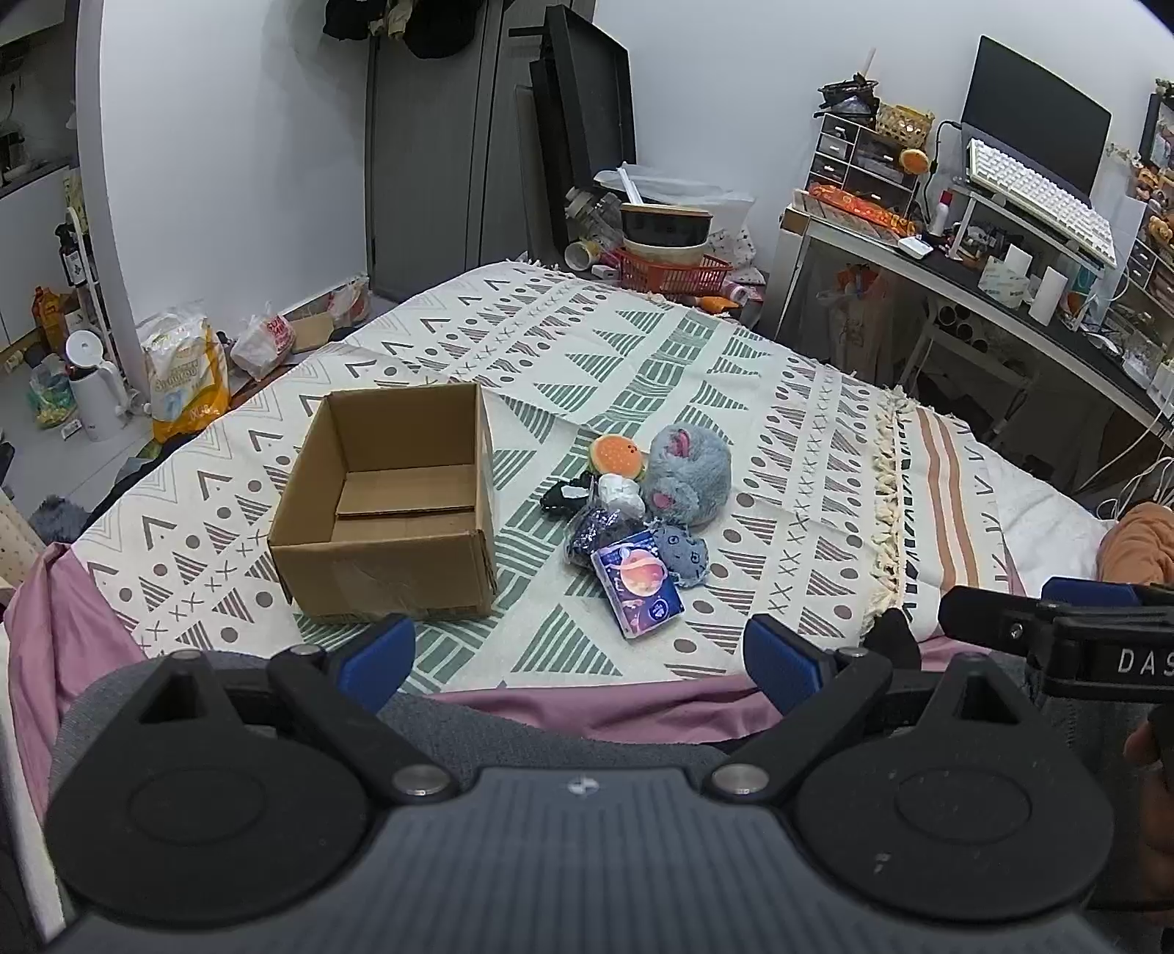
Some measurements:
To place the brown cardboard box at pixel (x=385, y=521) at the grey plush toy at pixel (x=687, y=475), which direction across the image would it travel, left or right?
right
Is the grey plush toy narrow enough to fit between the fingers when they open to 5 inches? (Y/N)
Y
